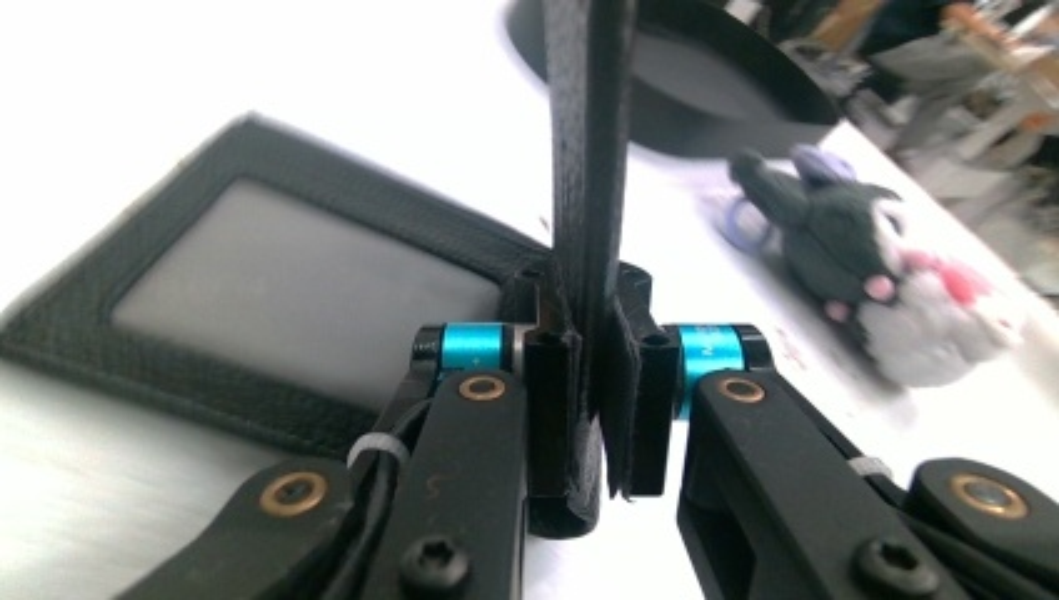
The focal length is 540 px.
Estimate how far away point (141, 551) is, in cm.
9.2
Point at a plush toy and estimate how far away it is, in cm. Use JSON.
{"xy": [927, 318], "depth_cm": 22.0}
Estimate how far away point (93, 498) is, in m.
0.09
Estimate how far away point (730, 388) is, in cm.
7.6
